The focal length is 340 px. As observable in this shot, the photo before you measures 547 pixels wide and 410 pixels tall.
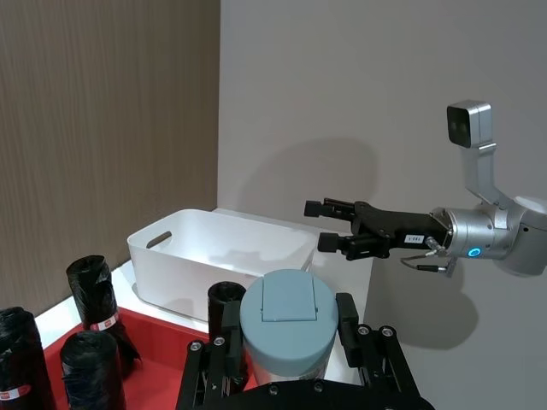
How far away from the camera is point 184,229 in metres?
0.71

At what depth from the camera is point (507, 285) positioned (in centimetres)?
86.1

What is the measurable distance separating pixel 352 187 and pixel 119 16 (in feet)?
2.13

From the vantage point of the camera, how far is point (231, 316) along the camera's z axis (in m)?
0.17

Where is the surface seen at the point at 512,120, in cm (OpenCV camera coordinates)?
(53.9, -18.1, 75.7)

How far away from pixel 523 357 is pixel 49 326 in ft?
3.65

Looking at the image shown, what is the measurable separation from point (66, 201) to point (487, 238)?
606mm

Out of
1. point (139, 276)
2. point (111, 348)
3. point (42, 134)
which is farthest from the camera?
point (139, 276)

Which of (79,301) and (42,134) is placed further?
(42,134)

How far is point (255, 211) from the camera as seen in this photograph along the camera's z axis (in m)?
1.02

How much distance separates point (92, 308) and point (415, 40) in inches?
32.55

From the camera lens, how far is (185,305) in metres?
0.55

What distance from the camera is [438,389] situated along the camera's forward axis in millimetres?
999

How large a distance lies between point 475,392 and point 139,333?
0.99 m

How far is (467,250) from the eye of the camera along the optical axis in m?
0.36

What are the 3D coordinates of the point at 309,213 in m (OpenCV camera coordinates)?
(0.041, 0.015, 0.396)

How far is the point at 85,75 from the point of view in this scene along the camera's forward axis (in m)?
0.55

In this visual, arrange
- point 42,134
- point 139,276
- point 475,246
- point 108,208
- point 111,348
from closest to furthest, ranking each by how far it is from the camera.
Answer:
point 111,348 → point 475,246 → point 42,134 → point 139,276 → point 108,208

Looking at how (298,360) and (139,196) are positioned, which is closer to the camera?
(298,360)

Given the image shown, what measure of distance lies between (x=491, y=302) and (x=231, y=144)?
83.3 cm

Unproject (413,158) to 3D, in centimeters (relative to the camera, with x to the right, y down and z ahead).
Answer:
(34.8, -10.6, 84.6)

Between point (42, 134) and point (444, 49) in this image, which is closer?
point (42, 134)

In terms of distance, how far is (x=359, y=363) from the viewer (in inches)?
6.08
